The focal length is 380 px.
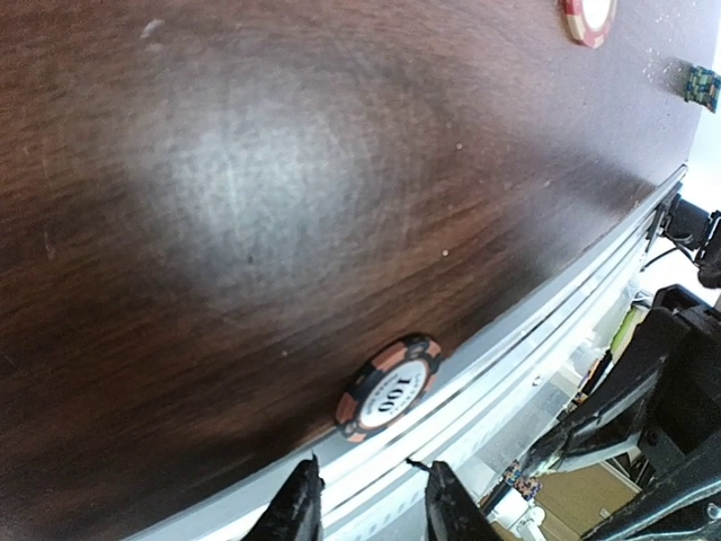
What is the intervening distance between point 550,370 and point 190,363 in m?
0.29

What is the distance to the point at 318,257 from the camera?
2.68 inches

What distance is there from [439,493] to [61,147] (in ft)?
0.30

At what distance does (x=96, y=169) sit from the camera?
0.119ft

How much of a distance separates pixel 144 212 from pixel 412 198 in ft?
0.17

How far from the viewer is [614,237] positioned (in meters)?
0.23

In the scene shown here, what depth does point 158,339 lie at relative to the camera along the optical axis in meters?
0.05

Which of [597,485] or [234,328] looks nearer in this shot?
[234,328]

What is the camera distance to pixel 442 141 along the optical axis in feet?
0.24

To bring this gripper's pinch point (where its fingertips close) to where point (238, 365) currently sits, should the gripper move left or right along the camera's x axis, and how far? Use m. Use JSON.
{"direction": "left", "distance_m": 0.026}

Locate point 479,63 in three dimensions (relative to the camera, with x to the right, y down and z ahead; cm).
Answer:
(2.3, -4.6, 6.8)

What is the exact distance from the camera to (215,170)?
0.05 metres

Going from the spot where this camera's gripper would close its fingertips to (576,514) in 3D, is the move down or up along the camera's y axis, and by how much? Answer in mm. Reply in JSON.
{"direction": "down", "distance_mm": 1514}

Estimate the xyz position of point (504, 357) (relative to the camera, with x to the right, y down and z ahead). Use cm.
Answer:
(6.6, 3.7, 17.6)

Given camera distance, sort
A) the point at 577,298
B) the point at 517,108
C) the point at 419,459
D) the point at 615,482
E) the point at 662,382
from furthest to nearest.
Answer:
the point at 615,482
the point at 577,298
the point at 419,459
the point at 662,382
the point at 517,108

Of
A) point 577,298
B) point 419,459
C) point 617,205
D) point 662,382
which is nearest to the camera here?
point 662,382

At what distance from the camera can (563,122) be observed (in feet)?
0.34

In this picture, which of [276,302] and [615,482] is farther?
[615,482]

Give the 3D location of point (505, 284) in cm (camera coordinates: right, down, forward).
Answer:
(4.9, 0.1, 13.3)

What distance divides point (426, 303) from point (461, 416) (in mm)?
107

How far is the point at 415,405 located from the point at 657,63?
0.23 m

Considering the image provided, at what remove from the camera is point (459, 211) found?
0.294 ft

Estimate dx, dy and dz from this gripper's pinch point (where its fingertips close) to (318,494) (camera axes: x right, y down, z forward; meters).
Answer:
(-0.015, 0.003, -0.005)

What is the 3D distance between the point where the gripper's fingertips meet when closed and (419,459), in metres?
0.09

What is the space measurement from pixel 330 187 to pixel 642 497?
110mm

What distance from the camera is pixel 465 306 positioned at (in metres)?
0.12

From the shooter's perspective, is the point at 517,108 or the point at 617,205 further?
the point at 617,205
